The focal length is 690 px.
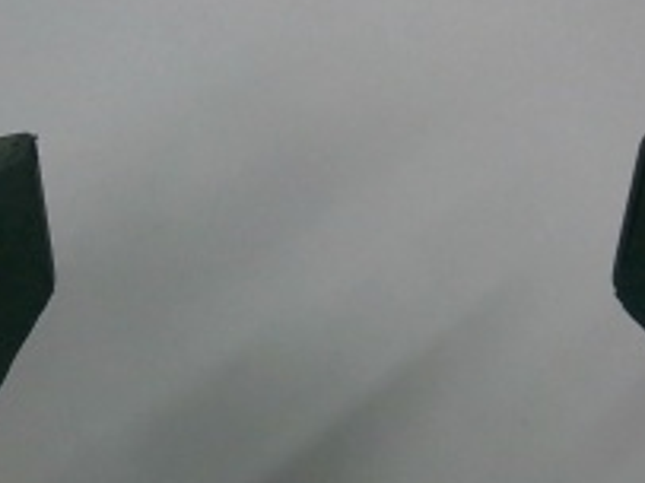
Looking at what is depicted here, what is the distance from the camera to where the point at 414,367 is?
0.453 ft

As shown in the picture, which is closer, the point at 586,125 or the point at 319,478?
the point at 319,478

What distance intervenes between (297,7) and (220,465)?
114 mm

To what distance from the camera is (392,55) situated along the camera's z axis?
0.17 meters

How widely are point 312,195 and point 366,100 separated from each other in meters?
0.03

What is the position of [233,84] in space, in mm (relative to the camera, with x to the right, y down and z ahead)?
(-22, -38, 163)

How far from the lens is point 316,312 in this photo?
140 millimetres

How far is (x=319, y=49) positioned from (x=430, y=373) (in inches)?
3.31

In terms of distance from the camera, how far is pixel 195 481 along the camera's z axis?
124 mm

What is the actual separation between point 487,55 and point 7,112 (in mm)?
118

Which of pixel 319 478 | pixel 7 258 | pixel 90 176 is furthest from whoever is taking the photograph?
pixel 90 176

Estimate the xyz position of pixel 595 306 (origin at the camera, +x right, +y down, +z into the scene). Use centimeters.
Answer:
(5.7, 1.4, 14.8)

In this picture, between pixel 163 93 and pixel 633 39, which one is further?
pixel 633 39

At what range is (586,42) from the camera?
182 millimetres

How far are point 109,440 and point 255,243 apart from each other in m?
0.05

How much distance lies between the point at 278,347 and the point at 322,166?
4.3 centimetres

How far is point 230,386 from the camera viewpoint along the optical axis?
13.2 centimetres

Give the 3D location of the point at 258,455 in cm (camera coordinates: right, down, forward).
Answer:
(-1.2, 3.9, 12.7)

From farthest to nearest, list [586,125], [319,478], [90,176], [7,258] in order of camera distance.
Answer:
1. [586,125]
2. [90,176]
3. [319,478]
4. [7,258]

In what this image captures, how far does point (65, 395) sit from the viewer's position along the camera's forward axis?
12.7 centimetres

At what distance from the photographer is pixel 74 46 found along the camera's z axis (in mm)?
163

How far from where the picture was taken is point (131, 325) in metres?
0.13

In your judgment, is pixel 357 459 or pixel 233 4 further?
pixel 233 4
